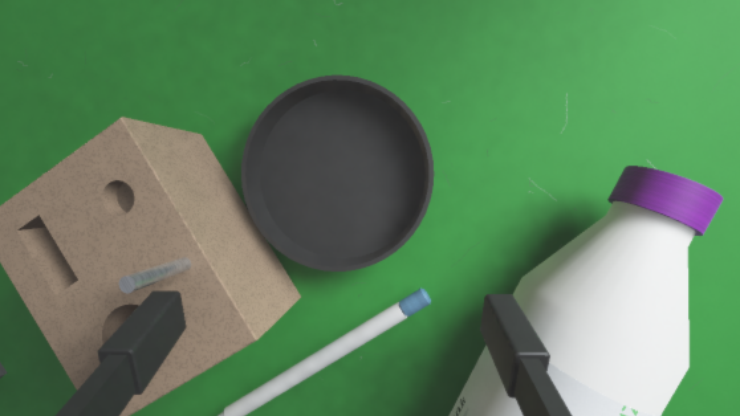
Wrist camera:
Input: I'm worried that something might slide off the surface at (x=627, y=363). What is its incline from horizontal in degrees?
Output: 2
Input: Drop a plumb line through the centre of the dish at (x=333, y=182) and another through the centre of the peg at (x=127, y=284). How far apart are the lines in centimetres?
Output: 6
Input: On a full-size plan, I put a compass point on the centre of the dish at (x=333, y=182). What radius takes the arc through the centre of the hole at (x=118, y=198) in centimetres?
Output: 7
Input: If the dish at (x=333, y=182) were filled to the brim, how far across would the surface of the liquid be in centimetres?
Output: 8
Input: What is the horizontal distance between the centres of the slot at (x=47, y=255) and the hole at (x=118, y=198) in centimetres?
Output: 4
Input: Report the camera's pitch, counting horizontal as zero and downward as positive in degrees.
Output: 82
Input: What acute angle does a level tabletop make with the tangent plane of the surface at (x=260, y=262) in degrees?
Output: 90
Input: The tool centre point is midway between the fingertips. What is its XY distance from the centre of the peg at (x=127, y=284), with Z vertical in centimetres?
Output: 5
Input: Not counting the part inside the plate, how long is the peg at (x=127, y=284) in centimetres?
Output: 3
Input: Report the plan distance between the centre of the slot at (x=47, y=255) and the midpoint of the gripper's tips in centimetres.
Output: 11
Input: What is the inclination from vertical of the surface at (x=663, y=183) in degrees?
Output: 56
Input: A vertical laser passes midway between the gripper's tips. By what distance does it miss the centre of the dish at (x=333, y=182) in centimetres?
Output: 5
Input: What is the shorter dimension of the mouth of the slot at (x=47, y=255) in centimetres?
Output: 1
